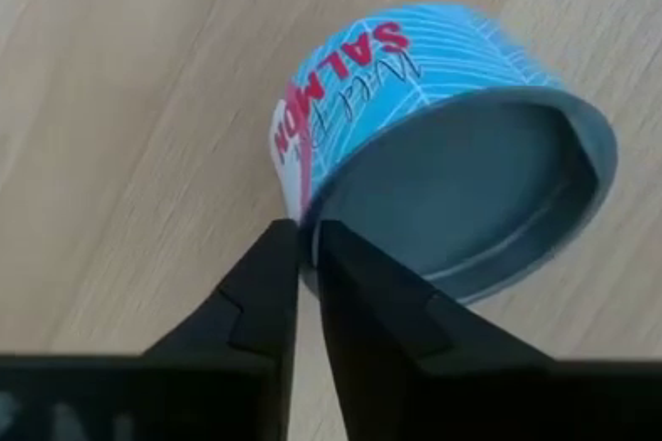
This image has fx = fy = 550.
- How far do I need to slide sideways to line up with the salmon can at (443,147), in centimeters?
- Right by 2.8 cm.
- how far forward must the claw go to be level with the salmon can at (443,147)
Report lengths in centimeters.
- 1.1 cm.
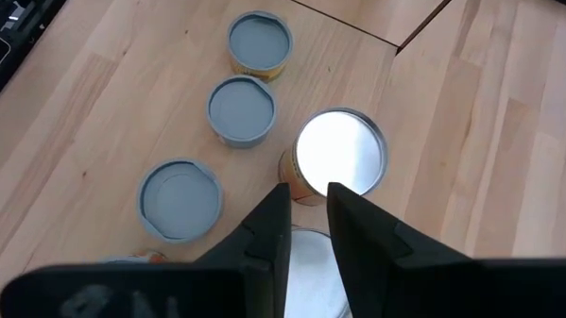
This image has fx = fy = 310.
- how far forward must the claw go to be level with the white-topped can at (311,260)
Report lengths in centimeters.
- 6.4 cm.
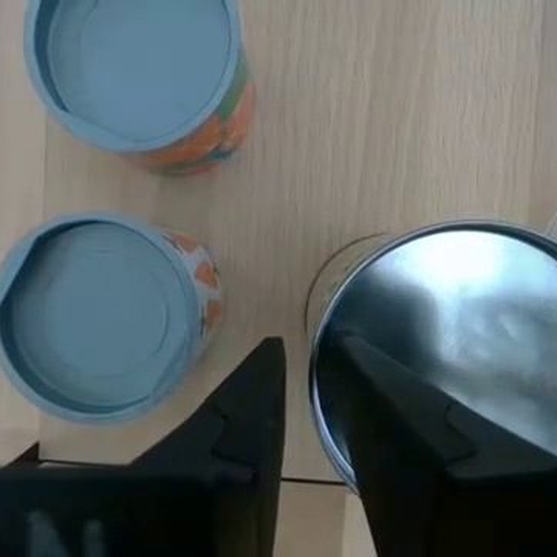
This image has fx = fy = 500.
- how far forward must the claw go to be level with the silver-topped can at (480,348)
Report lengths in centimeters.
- 0.8 cm.
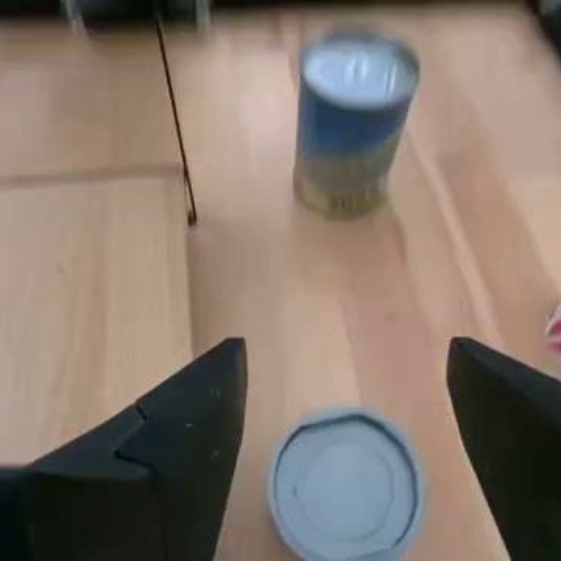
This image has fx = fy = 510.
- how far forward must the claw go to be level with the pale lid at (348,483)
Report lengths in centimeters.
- 7.1 cm.
